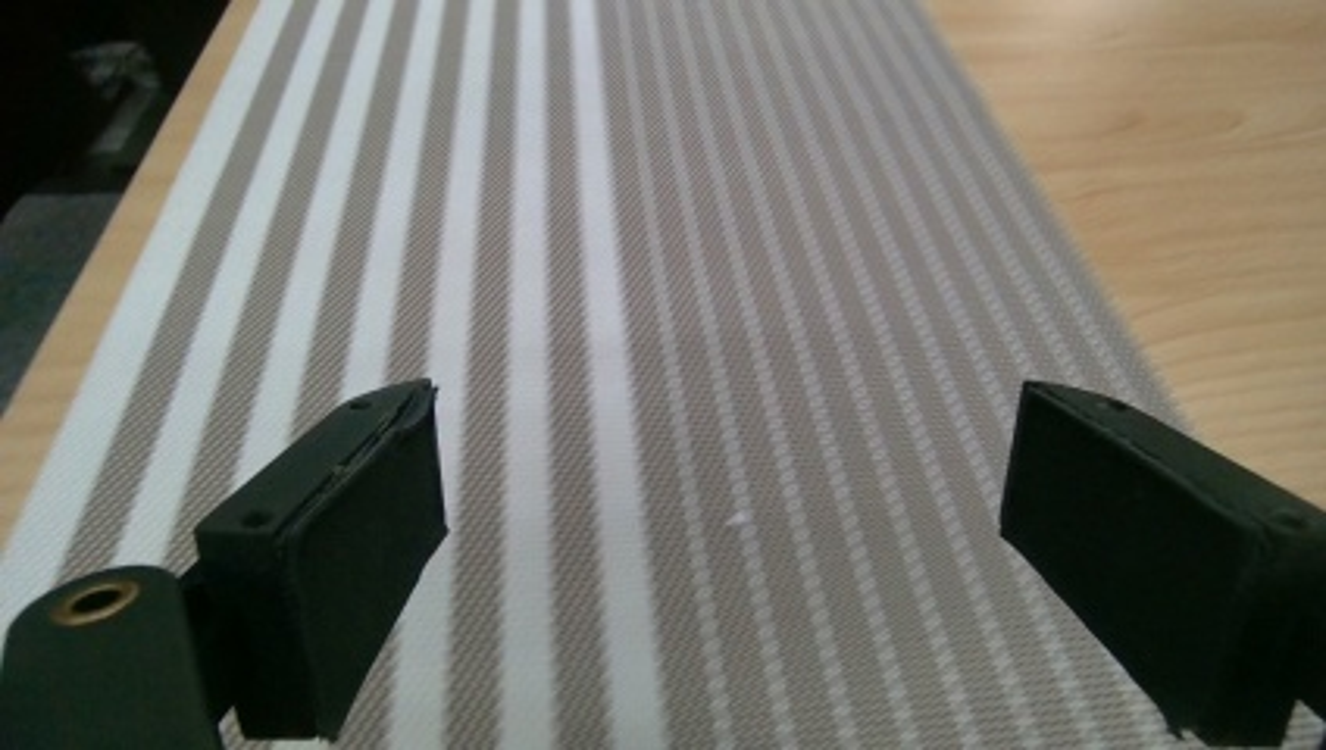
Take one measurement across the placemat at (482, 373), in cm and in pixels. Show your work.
True span ~ 30.1 cm
Edges: (89, 373), (1149, 373)
Apparent span = 1149 - 89 = 1060 px
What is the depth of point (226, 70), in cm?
27.0
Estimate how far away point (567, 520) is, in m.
0.166
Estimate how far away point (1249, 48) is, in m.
0.300
